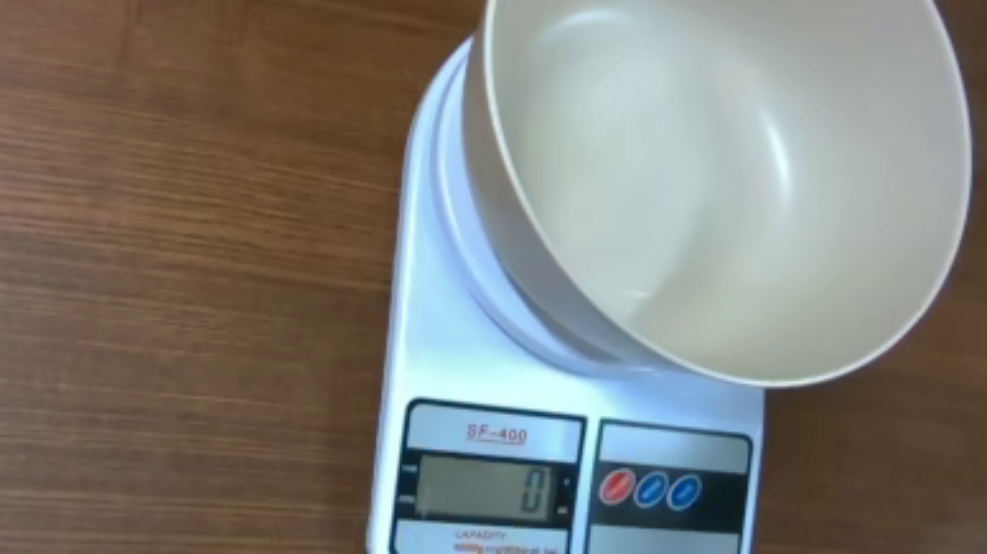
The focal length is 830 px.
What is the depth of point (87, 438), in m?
0.267
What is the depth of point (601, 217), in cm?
29.1
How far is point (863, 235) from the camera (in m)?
0.280
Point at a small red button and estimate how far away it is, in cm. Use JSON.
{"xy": [621, 479], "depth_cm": 30.3}
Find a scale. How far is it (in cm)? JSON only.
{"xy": [565, 458], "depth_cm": 29.6}
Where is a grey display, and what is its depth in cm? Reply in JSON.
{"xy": [469, 486], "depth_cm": 28.6}
